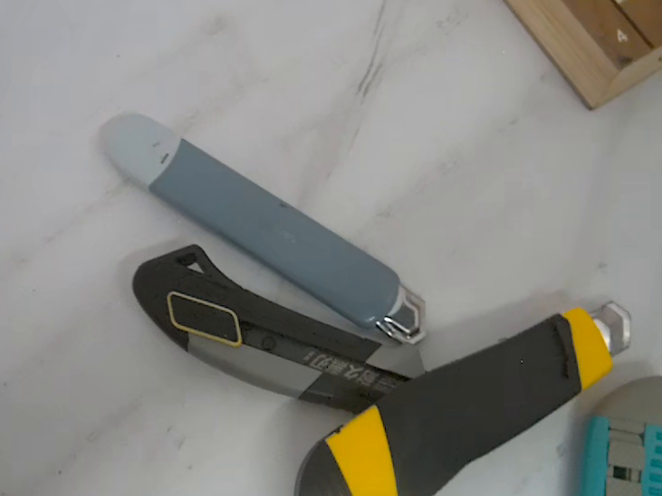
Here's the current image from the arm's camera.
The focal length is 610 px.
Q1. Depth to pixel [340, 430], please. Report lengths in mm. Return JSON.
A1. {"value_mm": 225}

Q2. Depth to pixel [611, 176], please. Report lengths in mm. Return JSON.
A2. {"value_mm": 297}

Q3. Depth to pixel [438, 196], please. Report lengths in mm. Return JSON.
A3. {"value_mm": 290}

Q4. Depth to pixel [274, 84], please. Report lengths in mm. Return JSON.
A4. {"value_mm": 306}

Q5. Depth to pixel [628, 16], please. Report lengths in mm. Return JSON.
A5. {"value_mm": 287}

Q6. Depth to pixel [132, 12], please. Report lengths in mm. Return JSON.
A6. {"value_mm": 316}

